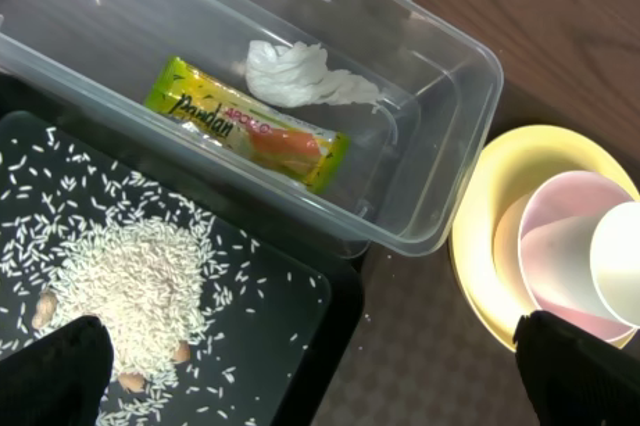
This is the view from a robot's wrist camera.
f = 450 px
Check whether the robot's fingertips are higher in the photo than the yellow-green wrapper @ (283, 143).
No.
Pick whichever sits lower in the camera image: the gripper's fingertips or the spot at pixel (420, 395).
In the camera image, the spot at pixel (420, 395) appears lower than the gripper's fingertips.
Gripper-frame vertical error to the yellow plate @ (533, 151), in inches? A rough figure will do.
The up/down offset of the yellow plate @ (533, 151) from the tool axis, in the gripper frame, is 3 inches down.
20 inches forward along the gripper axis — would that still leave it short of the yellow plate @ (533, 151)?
no
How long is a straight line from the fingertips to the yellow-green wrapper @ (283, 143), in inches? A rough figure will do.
The yellow-green wrapper lies roughly 9 inches from the fingertips.
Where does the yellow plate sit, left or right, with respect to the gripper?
Relative to the end effector, the yellow plate falls on the right.
